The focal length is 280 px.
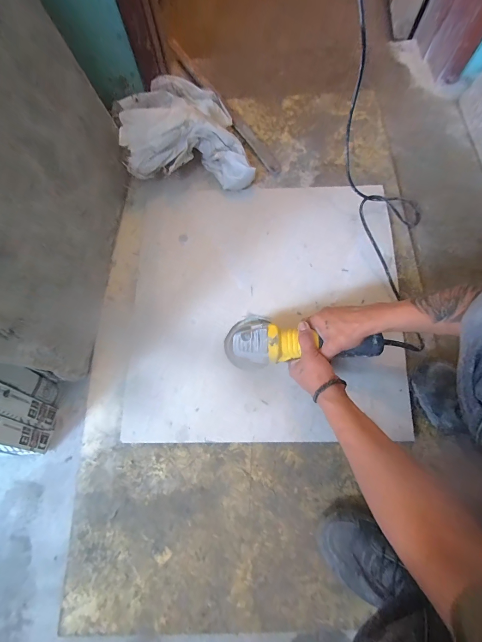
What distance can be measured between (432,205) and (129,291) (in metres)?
0.773

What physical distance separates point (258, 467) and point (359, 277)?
449mm

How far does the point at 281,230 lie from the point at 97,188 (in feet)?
1.369

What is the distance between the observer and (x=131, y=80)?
746 millimetres

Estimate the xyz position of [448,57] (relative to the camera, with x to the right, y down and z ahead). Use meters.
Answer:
(0.601, -0.761, 0.809)

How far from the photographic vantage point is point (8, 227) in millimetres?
423

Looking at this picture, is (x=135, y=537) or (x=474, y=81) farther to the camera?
(x=474, y=81)

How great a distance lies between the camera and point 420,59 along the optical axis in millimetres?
834

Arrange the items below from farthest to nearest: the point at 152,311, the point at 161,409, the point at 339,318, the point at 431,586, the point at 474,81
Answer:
the point at 474,81 > the point at 152,311 > the point at 161,409 > the point at 339,318 > the point at 431,586

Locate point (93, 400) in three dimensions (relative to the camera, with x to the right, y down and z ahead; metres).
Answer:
(-0.305, 0.165, 0.581)

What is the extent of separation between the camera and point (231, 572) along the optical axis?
47.9cm

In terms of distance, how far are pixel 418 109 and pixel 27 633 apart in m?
1.462

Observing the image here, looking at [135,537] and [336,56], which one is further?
[336,56]

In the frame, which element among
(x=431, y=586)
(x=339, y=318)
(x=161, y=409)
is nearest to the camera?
(x=431, y=586)

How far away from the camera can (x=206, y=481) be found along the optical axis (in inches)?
20.70

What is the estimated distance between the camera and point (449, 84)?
797 mm

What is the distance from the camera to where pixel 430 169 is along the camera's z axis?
74.2 centimetres

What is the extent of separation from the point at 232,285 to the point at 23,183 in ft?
1.324

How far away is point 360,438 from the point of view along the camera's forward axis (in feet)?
1.189

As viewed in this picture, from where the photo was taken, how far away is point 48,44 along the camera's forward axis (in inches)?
19.28

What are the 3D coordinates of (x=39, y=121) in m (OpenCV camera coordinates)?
(-0.341, -0.337, 0.475)

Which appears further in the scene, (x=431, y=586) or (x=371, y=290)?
(x=371, y=290)

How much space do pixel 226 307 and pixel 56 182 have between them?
394mm
